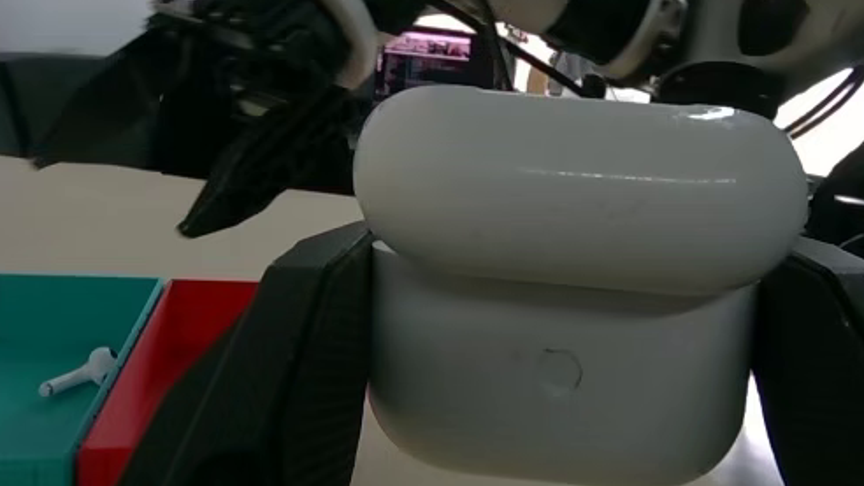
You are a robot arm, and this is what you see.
- Tell me if the case near (x=571, y=295) is wider than 9 centimeters.
- No
- camera to the case near (x=571, y=295) distance pls
In cm, please.
- ~8.3 centimeters
